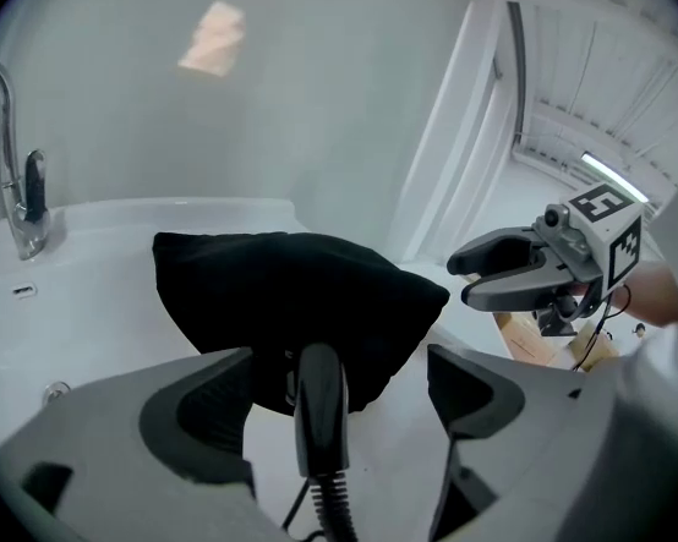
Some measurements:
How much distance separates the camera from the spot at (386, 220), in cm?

The spot at (386, 220) lies at roughly 107.6 centimetres from the camera.

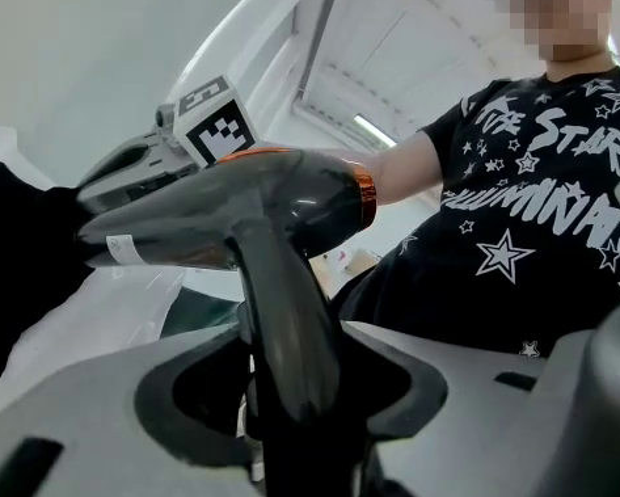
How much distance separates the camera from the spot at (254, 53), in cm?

The spot at (254, 53) lies at roughly 86.1 centimetres from the camera.

